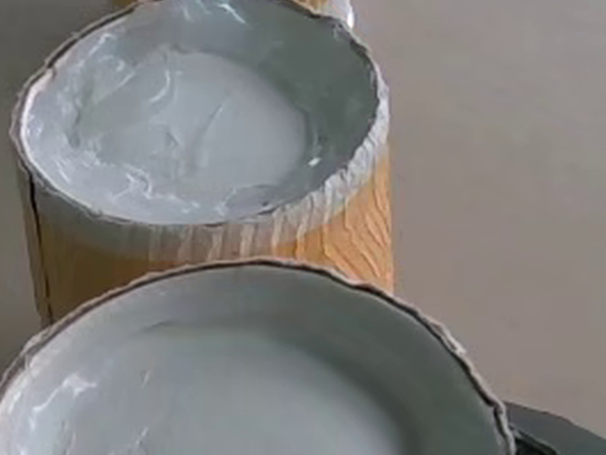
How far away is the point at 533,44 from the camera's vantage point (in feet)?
0.92

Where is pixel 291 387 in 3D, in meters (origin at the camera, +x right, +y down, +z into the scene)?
(-0.001, 0.016, 0.090)

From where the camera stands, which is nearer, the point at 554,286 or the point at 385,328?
the point at 385,328

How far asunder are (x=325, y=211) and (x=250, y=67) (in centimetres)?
3.2

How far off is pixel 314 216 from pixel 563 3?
20.1 cm

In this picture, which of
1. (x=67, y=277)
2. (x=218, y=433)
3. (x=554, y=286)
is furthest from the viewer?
(x=554, y=286)

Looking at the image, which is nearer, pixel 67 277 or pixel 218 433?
pixel 218 433

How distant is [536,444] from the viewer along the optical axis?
83 mm

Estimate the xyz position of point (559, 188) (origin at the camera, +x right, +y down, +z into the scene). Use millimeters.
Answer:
(62, -9, 239)

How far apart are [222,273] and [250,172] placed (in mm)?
31

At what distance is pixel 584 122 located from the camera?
10.11 inches

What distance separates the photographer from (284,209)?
11.6 cm

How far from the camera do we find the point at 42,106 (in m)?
0.13

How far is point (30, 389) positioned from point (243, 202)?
1.68 inches

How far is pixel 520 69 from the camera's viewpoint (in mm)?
273

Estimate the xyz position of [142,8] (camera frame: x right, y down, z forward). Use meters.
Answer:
(-0.025, -0.034, 0.143)

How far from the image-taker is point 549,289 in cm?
21.5

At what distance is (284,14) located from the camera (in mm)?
142

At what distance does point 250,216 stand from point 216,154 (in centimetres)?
1.7

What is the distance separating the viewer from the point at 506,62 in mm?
274

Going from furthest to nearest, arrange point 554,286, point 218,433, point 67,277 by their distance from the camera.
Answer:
point 554,286 > point 67,277 > point 218,433

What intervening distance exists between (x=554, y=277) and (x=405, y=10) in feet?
0.36
